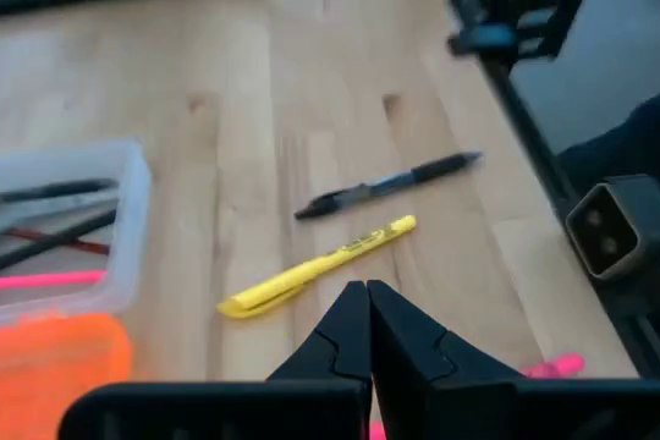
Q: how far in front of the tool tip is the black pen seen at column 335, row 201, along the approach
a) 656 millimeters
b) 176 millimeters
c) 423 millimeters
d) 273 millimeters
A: b
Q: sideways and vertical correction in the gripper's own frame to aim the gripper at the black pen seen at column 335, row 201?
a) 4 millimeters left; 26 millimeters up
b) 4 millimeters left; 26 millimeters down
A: b
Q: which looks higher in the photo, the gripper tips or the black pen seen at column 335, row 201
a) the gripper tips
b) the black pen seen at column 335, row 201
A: b
